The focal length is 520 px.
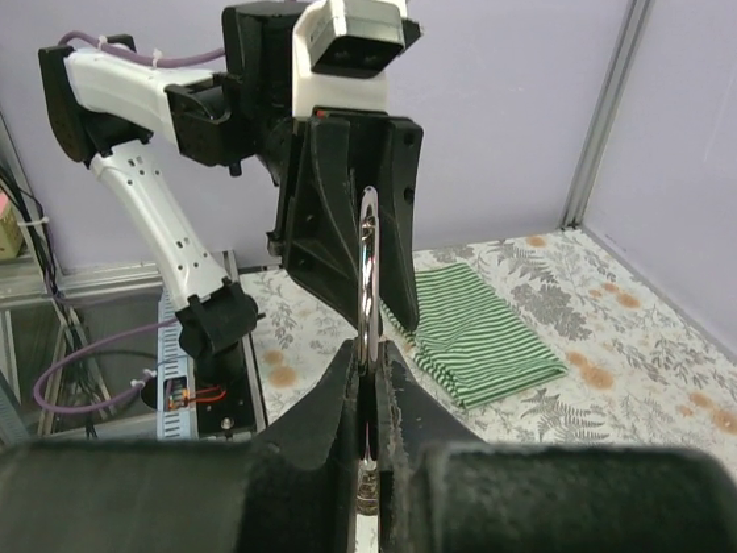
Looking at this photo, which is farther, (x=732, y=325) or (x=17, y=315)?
(x=17, y=315)

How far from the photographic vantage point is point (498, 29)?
847mm

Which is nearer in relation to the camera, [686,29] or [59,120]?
[59,120]

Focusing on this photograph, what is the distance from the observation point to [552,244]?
102.2 cm

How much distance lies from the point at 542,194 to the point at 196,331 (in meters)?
0.78

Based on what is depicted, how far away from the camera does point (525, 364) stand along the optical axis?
2.405 feet

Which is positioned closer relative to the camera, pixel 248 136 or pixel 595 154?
pixel 248 136

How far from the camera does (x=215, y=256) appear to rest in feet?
3.04

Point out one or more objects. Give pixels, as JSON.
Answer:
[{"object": "keyring", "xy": [367, 260]}]

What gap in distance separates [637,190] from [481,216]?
0.29m

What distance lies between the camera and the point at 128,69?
0.46 metres

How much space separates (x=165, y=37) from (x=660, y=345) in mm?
867

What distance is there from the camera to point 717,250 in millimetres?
816

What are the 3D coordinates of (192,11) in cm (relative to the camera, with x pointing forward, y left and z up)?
(71.1, 24.2, 36.5)

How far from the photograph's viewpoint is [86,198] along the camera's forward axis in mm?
810

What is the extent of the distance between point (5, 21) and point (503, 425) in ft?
2.68

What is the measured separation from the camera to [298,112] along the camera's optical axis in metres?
0.30

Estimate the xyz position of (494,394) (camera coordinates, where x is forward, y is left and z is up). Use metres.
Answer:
(0.686, -0.169, -0.158)
